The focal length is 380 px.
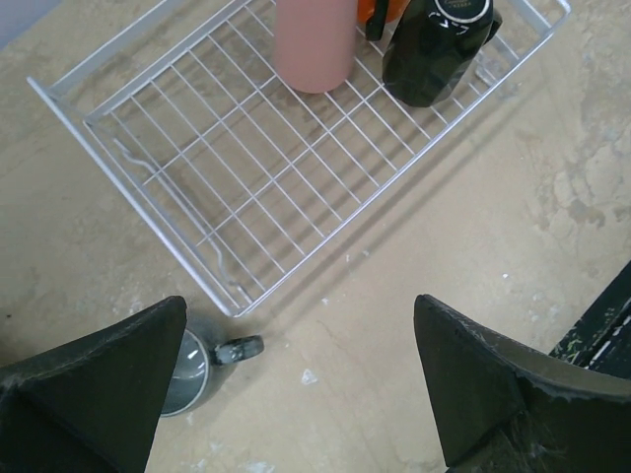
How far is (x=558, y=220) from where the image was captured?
0.456 meters

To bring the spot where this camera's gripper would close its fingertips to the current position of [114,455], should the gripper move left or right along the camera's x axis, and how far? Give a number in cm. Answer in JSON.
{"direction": "left", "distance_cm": 4.4}

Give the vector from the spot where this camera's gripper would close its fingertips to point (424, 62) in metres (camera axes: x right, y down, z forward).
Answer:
(0.103, -0.186, 0.198)

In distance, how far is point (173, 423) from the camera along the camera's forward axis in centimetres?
40.9

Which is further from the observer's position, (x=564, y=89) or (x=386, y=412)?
(x=564, y=89)

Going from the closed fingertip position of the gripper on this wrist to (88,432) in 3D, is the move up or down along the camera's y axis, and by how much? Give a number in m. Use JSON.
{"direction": "down", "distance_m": 0.018}

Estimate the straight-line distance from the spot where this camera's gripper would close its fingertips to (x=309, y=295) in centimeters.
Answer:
28.6

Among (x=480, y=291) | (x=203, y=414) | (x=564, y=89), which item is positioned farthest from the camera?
(x=564, y=89)

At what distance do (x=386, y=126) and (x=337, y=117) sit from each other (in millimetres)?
60

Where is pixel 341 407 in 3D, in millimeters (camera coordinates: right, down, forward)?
(23, 184, 420)

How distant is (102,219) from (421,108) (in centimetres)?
39.4

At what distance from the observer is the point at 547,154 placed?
0.465 m

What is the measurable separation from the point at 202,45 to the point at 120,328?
445 mm

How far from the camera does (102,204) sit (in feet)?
1.413

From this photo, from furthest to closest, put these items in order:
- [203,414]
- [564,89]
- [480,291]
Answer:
[564,89] → [480,291] → [203,414]

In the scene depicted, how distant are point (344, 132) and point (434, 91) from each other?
0.113 meters

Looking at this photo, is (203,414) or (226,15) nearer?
(203,414)

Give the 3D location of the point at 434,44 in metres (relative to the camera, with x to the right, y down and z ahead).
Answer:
(0.097, -0.166, 0.324)

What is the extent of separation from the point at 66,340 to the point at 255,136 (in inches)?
12.12

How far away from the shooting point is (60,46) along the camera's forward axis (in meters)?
0.450

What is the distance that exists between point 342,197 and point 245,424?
0.895 feet

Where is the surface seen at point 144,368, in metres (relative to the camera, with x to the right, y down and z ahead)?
(-0.052, 0.038, 0.112)

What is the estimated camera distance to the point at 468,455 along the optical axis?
0.317 feet

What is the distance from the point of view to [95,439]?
0.087m

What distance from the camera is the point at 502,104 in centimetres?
46.9

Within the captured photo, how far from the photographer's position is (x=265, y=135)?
44.7cm

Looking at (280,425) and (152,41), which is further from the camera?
(152,41)
